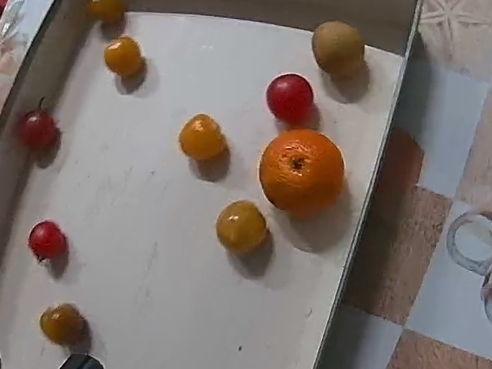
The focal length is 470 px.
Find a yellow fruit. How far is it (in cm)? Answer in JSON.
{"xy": [241, 226], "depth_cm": 20.3}
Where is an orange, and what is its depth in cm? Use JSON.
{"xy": [300, 165], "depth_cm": 19.3}
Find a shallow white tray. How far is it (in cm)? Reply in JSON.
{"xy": [207, 345], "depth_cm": 21.5}
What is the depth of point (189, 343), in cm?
21.6
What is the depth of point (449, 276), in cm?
20.8
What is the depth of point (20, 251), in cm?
24.2
